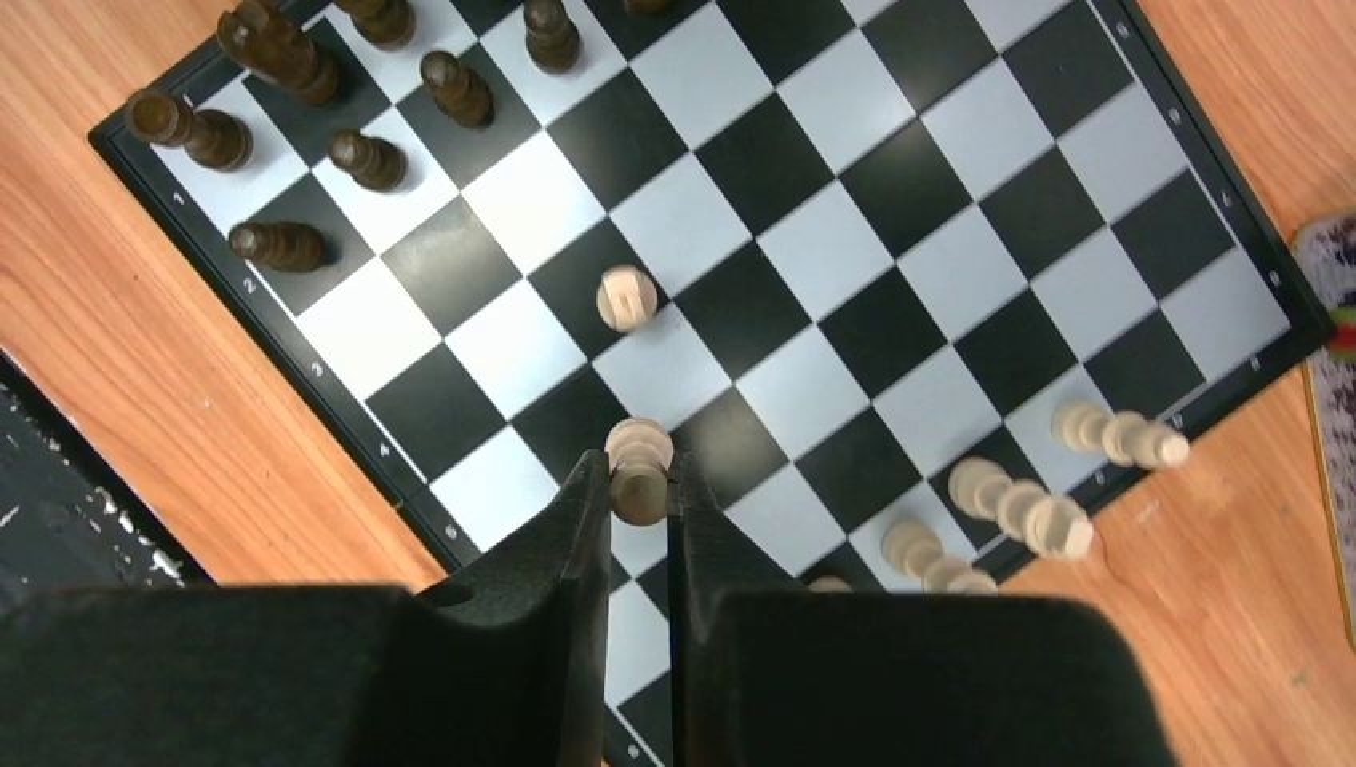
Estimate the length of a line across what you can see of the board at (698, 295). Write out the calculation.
Actual size ≈ 34.5 cm
Opposite edges: (219, 295), (1312, 295)
Apparent size = 1312 − 219 = 1093 px
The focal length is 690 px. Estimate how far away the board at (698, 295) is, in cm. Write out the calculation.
Distance = focal length × actual size / apparent size = 690 × 34.5 / 1093 = 21.8 cm
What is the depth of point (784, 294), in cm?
21.3
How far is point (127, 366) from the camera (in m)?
0.220
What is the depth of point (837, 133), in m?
0.209
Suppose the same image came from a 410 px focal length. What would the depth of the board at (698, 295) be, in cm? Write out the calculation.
Distance = focal length × actual size / apparent size = 410 × 34.5 / 1093 = 12.9 cm
